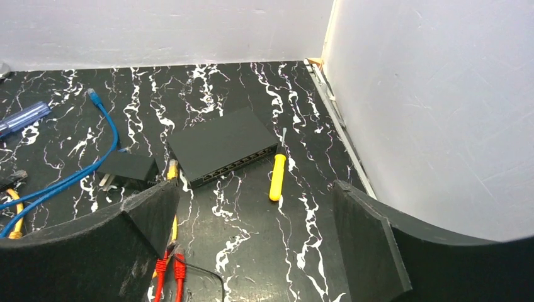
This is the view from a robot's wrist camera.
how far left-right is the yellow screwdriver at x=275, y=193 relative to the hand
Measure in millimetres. right 22 millimetres
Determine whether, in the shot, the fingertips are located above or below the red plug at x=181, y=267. above
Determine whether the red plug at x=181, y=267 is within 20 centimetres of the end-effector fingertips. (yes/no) no
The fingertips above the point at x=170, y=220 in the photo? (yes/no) yes
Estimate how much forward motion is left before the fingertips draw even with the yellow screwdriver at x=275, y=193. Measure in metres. 0.14 metres
